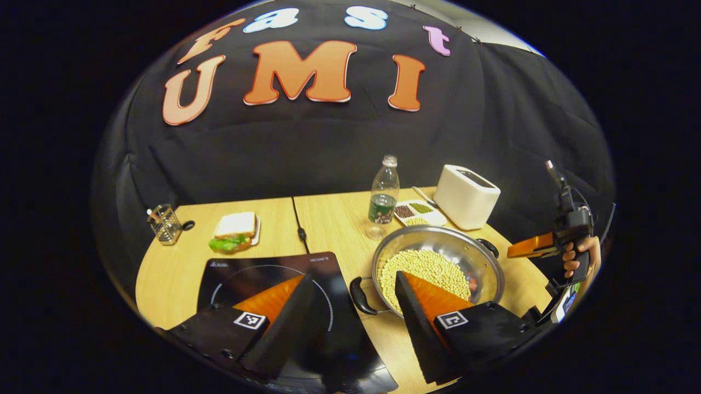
What is the depth value of the spot at pixel (211, 237), in m? 0.305 m
What is the depth value of the spot at pixel (292, 174), in m? 0.546 m
What is the depth value of the spot at pixel (255, 307), in m? 0.075 m
What is the depth value of the spot at pixel (243, 209), in m? 0.439 m
What is the depth value of the spot at pixel (209, 230), in m? 0.325 m
What is the depth value of the spot at pixel (327, 98), in m? 0.445 m
depth of the spot at pixel (432, 154)
[m] 0.699 m
